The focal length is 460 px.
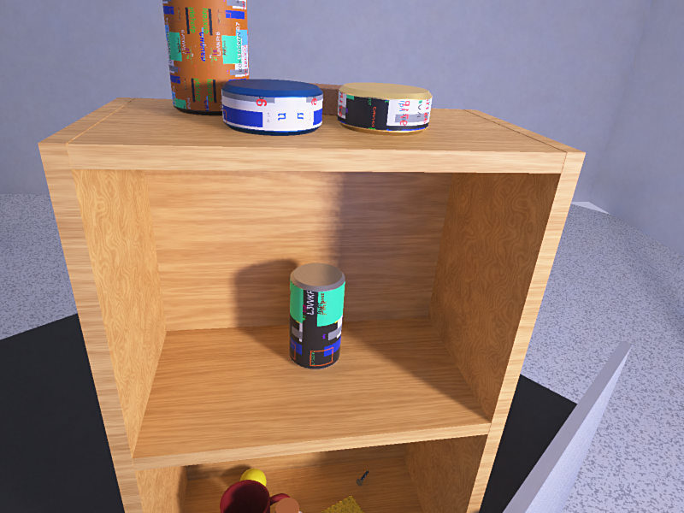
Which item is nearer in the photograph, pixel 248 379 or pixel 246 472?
pixel 248 379

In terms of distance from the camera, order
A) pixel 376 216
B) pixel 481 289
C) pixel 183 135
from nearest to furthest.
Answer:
pixel 183 135, pixel 481 289, pixel 376 216

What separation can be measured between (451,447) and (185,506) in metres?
0.43

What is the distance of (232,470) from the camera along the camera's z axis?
77.5 centimetres

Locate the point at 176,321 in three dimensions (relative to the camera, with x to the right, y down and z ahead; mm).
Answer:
(-226, 90, 627)

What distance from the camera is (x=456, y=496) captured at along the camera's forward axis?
614 millimetres

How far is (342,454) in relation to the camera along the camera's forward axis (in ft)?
2.64

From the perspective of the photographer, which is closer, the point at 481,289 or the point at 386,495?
the point at 481,289

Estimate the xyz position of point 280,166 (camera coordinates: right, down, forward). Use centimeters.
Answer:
(-4.6, -6.7, 34.2)

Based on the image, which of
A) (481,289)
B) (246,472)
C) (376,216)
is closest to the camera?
(481,289)

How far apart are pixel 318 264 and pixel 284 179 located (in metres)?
0.11

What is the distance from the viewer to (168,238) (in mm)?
572

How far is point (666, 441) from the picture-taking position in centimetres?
202.9

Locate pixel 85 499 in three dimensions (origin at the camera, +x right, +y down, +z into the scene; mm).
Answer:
(-418, 395, 745)

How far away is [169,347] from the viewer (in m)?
0.60

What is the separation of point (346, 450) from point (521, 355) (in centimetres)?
44.1

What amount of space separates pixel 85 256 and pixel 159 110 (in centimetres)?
16.9

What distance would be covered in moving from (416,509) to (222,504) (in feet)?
1.05

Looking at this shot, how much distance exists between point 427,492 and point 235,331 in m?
0.40

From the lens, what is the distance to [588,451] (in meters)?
1.95

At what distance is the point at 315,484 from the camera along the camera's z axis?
30.51 inches

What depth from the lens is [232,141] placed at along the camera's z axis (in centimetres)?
34.5

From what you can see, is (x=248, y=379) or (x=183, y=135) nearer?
(x=183, y=135)
